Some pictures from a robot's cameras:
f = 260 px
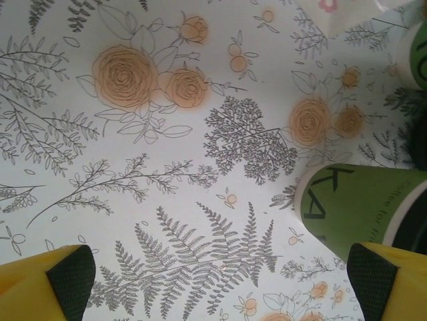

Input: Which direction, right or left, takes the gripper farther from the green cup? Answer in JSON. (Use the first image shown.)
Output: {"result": "left"}
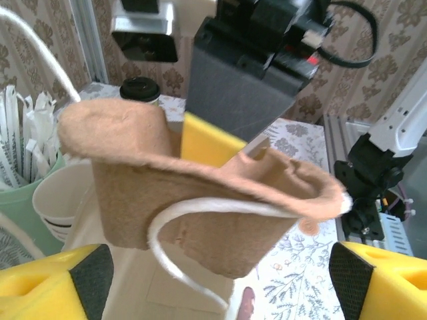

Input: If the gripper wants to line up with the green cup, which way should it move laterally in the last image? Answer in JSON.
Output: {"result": "left"}
